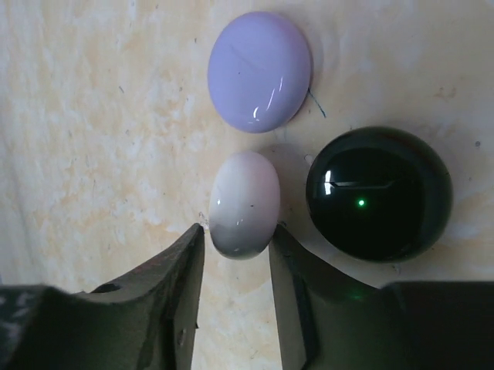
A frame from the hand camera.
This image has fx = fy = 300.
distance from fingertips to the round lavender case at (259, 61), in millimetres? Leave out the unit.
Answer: 77
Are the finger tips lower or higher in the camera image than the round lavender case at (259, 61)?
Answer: lower
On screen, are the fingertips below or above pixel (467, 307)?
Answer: above
